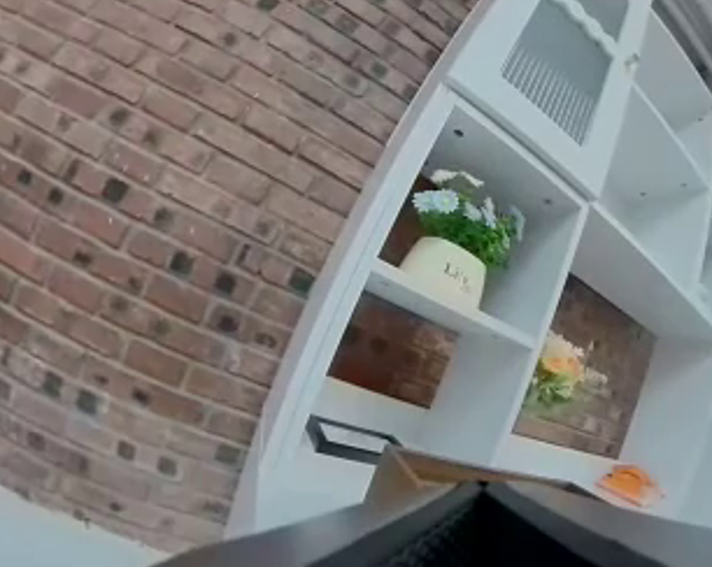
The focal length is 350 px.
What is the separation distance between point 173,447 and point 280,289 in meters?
0.361

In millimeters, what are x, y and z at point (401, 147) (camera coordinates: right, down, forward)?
(48, -165, 417)

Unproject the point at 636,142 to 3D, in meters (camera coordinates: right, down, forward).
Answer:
(0.622, -0.356, 0.619)

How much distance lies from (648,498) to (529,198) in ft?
2.740

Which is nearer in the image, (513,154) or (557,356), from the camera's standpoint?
(513,154)

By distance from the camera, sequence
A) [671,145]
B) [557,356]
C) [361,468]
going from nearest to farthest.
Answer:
[361,468] → [557,356] → [671,145]

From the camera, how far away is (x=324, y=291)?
429mm

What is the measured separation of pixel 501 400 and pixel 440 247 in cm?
24.0

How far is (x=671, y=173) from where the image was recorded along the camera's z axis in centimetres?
62.1

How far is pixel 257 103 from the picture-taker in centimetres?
67.9

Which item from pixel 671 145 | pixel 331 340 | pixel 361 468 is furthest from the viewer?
pixel 671 145

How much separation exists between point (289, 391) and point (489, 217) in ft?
1.113

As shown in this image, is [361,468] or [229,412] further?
[229,412]

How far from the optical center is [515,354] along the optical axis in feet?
1.549

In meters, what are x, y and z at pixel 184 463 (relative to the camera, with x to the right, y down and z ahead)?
(-0.344, 0.328, 0.639)

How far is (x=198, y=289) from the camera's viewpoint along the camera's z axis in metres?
0.657

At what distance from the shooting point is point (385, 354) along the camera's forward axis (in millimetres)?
720

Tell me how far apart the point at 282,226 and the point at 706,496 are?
1445 mm

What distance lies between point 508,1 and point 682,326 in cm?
89.3

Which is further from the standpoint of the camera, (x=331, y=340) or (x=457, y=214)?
(x=457, y=214)

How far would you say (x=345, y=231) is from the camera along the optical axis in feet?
1.724

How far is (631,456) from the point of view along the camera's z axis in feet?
2.422

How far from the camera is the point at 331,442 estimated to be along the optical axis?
456 millimetres
